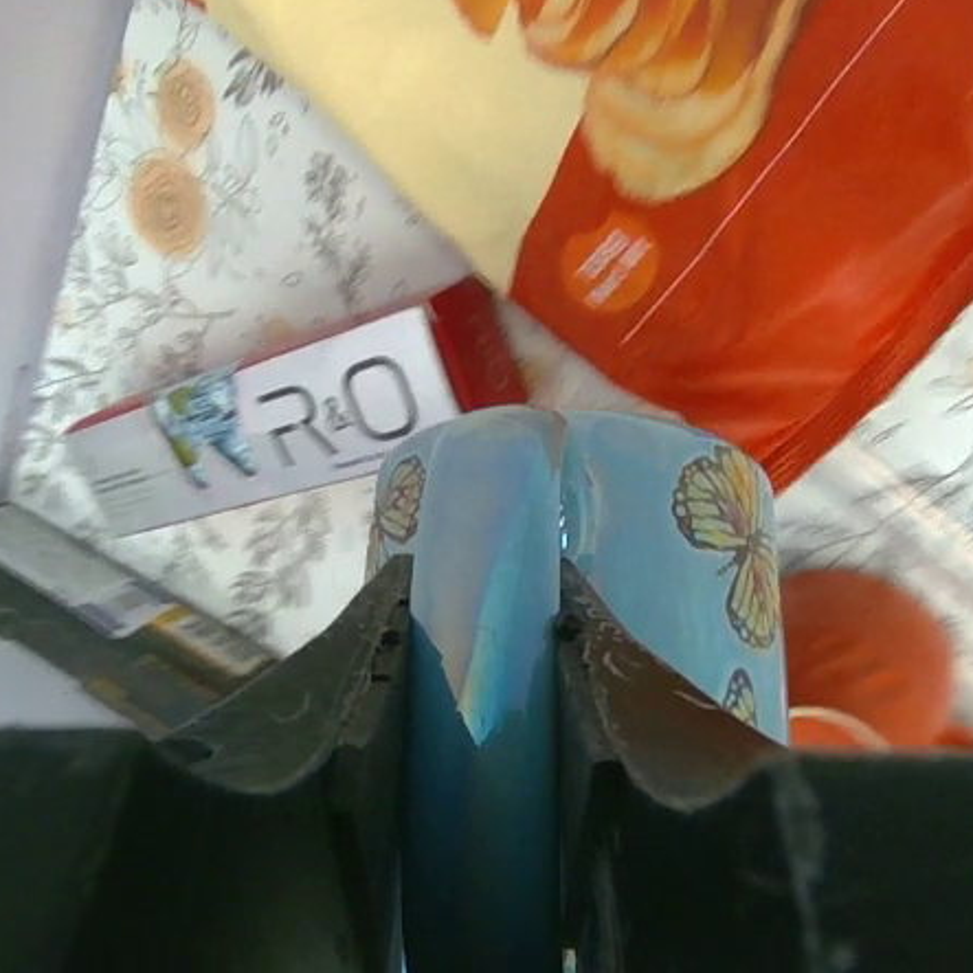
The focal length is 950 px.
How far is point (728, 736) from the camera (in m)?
0.08
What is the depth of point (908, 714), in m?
0.25
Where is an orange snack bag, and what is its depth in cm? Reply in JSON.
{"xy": [739, 126], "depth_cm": 23.2}
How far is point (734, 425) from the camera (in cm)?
25.0
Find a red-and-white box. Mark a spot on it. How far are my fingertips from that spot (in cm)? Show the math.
Where the fingertips would meet: at (480, 575), depth ≈ 14.9 cm
Red-and-white box: at (280, 425), depth ≈ 31.4 cm
Ahead = object depth - fingertip depth = 31.4 - 14.9 = 16.5 cm
Right of the fingertips ≈ -6.9 cm
Down from the fingertips ≈ -2.9 cm
Straight-line distance = √(ahead² + right² + down²) = √(16.5² + (-6.9)² + (-2.9)²) = 18.1 cm
